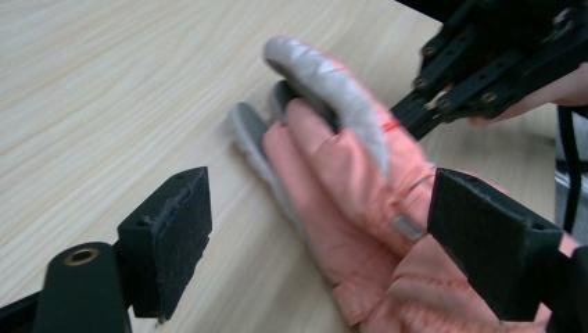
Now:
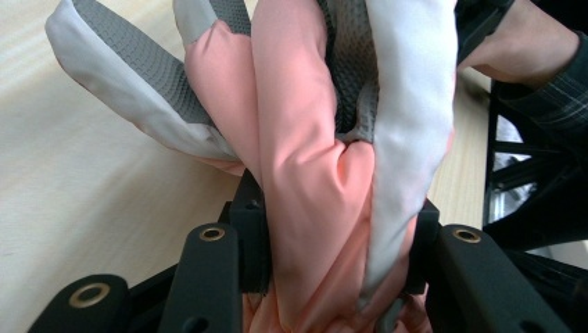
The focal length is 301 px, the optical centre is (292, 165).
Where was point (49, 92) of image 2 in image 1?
[191, 145]
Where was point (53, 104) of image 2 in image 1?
[193, 152]
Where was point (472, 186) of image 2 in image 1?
[537, 196]
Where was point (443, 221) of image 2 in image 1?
hidden
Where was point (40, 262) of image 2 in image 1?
hidden
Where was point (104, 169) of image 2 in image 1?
[223, 190]
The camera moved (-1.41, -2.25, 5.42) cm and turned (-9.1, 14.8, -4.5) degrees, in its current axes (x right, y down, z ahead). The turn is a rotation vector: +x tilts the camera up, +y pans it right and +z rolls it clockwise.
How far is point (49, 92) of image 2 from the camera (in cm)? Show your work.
In image 1: (191, 145)
Lens distortion: small
With the camera's turn undone = (191, 145) rotated by (9.1, -14.8, 4.5) degrees = (94, 77)
Disparity in x = 94 − 49 = 45 px
Pixels from centre = 94 − 292 = -198 px
Depth = (focal length × move right − pixels from centre × move ahead) / disparity = (301 × (-1.41) − (-198) × 5.42) / 45 = (-424.41 − (-1073.16)) / 45 = 648.75 / 45 = 14.4 cm
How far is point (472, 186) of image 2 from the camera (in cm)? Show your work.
In image 1: (537, 196)
Lens distortion: small
With the camera's turn undone = (537, 196) rotated by (9.1, -14.8, 4.5) degrees = (426, 160)
Disparity in x = 426 − 472 = -46 px
Pixels from centre = 426 − 292 = 134 px
Depth = (focal length × move right − pixels from centre × move ahead) / disparity = (301 × (-1.41) − 134 × 5.42) / (-46) = (-424.41 − 726.28) / (-46) = -1150.69 / (-46) = 25.0 cm
